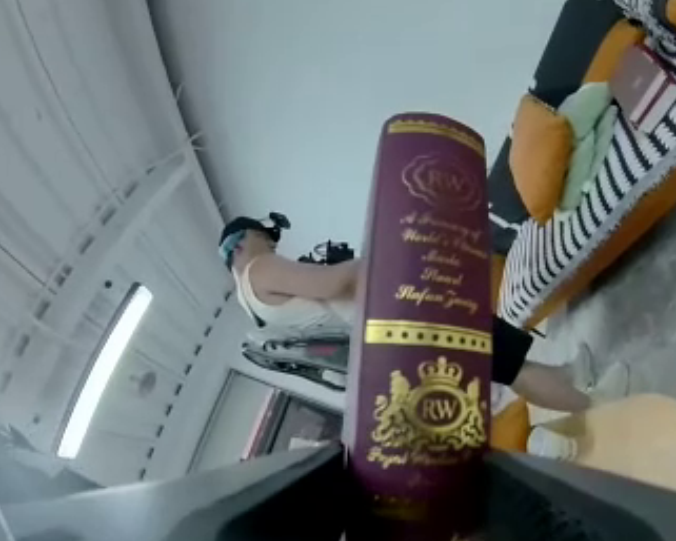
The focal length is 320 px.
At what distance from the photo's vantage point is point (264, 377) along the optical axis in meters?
3.63

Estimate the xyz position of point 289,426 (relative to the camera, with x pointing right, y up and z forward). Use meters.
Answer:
(-0.619, -1.785, 3.517)

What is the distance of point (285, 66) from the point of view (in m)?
1.66

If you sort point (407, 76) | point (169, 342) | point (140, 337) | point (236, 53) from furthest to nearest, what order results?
point (169, 342) → point (140, 337) → point (236, 53) → point (407, 76)

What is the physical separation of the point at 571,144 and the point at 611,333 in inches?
32.62

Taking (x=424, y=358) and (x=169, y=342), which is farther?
(x=169, y=342)

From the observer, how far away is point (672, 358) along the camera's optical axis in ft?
2.08

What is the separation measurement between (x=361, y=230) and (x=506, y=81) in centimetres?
155.7

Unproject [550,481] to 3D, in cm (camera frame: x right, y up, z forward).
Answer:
(4.8, -5.0, 5.4)

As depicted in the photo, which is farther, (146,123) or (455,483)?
(146,123)

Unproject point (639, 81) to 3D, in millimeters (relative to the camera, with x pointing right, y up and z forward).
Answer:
(761, 548, 552)

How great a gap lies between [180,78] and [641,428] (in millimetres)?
2747

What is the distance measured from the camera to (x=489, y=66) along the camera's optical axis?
3.940 feet

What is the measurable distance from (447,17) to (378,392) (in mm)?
1585

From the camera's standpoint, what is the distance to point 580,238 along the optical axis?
3.059ft

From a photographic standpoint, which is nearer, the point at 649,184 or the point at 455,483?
the point at 455,483

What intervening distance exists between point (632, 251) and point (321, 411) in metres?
3.44

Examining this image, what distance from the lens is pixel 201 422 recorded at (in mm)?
3311

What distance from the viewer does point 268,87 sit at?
181.5 cm

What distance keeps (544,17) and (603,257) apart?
100.6 centimetres

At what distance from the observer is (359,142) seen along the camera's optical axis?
1.89 m

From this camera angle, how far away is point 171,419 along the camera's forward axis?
3275mm

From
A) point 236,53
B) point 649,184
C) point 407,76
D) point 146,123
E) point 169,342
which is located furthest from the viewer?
point 169,342
